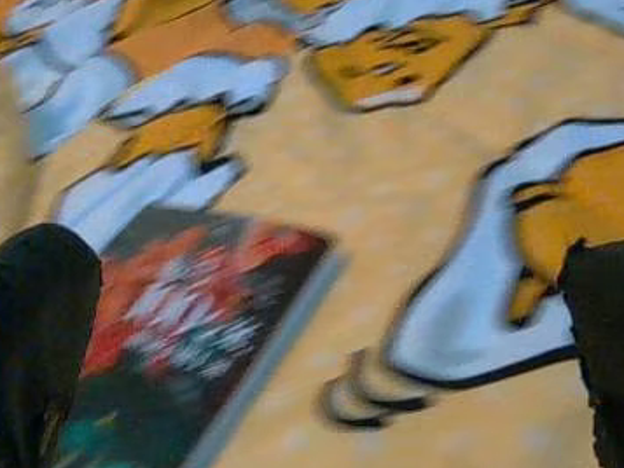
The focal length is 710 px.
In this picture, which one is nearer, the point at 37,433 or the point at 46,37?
the point at 37,433

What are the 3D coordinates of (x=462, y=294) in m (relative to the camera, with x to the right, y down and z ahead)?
(0.062, 0.026, 0.307)

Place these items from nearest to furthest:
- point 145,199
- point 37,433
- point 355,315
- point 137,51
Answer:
point 37,433 → point 355,315 → point 145,199 → point 137,51

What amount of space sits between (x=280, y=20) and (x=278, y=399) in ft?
1.297

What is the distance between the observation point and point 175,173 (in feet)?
1.465

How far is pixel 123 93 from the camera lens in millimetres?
559

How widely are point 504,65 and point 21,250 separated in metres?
0.407

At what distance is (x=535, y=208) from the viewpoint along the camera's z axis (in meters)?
0.334

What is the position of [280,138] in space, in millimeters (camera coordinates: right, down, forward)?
(-21, -59, 447)

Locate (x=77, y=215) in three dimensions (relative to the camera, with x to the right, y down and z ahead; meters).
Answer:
(-0.146, -0.011, 0.440)

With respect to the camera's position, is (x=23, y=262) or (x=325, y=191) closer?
(x=23, y=262)

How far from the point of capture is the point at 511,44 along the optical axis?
1.531 ft

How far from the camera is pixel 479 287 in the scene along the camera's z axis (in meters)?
0.307

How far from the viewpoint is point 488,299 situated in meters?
0.301

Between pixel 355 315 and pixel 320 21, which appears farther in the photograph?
pixel 320 21

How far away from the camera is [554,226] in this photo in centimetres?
32.1

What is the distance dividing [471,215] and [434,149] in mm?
67

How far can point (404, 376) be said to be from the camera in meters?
0.286

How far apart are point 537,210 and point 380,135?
0.396 feet

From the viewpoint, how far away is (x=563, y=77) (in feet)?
1.376

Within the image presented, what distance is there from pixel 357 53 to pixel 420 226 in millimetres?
208

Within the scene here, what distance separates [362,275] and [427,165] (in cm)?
8.6

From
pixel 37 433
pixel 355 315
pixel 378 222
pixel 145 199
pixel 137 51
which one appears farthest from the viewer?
pixel 137 51
